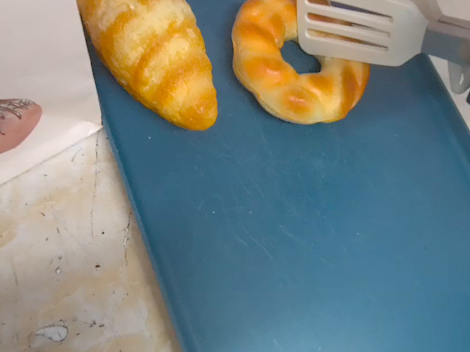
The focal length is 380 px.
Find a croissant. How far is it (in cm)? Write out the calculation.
Location: (138, 18)
Opposite edges: (103, 61), (195, 22)
Apparent size = √((195 - 103)² + (61 - 22)²) = 100 px
Physical size ≈ 6.3 cm
Distance = focal length · physical size / apparent size = 380 · 6.3 / 100 = 23.9 cm
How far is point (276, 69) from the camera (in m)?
0.264
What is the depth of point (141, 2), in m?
0.233
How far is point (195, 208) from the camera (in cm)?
25.3
